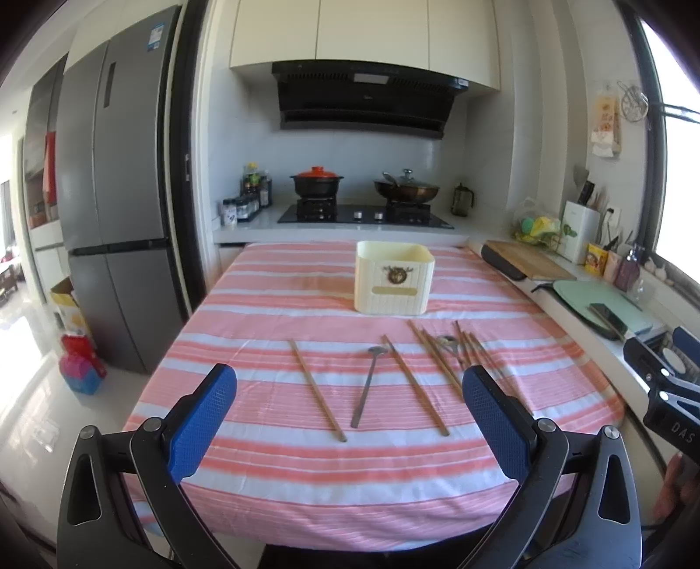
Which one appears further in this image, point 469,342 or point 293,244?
point 293,244

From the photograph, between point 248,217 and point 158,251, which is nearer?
point 158,251

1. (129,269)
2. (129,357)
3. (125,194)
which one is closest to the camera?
(125,194)

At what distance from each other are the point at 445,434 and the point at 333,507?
17.0 cm

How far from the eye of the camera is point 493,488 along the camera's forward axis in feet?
0.720

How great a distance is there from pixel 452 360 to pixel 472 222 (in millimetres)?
1068

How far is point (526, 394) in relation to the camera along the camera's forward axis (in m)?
0.348

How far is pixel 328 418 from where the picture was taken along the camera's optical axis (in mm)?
329

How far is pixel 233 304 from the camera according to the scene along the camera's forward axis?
0.571 metres

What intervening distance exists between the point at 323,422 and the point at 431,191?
108.3 centimetres

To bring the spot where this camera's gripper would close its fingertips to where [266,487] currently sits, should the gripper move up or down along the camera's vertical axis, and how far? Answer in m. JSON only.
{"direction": "down", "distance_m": 0.182}

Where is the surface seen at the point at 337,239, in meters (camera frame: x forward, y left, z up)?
(0.976, 0.035, 0.182)

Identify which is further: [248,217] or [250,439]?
[248,217]

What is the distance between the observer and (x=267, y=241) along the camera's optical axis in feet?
3.141

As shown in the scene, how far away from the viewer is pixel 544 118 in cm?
81.4

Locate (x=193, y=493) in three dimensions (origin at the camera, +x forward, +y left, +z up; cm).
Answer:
(20.0, 17.3, -22.9)

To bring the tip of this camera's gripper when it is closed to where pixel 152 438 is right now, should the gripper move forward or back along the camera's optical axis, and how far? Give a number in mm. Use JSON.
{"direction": "back", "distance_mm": 74}

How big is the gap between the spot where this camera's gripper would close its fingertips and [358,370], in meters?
0.301

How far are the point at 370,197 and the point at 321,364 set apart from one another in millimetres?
1230

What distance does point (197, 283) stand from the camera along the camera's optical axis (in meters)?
0.945

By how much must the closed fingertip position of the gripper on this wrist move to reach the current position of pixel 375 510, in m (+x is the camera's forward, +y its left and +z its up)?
(0.082, -0.029, -0.197)

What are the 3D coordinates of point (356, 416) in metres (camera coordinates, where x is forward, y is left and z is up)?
(0.334, -0.012, -0.170)

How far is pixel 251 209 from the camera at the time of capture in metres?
1.106

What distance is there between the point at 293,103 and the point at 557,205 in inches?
51.56

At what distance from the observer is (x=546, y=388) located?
0.356 metres

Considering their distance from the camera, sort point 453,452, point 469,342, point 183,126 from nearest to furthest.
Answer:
point 453,452 → point 469,342 → point 183,126

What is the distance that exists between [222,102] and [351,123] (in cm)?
65.6
